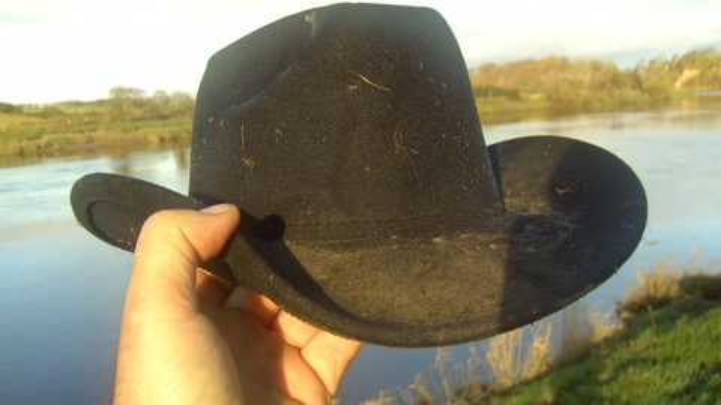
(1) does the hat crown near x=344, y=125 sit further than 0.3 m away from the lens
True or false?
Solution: True.
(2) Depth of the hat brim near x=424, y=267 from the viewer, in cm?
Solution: I'd say 52 cm.
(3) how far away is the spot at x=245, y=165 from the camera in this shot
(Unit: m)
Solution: 0.53 m, roughly.
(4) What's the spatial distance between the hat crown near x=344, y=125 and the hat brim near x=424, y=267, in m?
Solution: Somewhere around 0.10 m.
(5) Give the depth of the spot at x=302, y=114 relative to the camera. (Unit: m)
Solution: It's roughly 0.53 m from the lens.
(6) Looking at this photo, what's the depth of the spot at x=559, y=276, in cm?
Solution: The spot at x=559, y=276 sits about 52 cm away.
